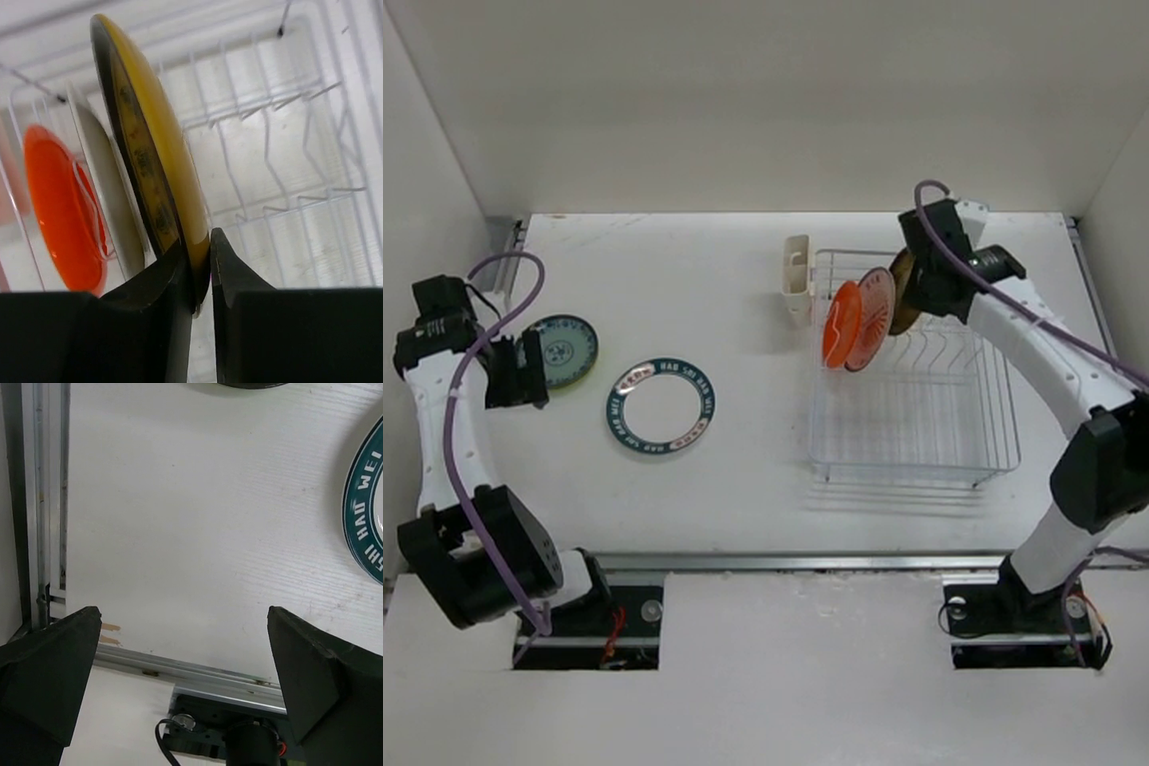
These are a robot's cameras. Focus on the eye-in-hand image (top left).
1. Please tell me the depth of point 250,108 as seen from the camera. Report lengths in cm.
30.8 cm
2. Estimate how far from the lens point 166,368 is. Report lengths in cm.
6.5 cm
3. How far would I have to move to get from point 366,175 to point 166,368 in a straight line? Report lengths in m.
0.299 m
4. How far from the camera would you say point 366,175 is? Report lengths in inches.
11.8 in
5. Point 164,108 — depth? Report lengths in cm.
12.2 cm
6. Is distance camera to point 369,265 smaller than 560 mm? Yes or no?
Yes
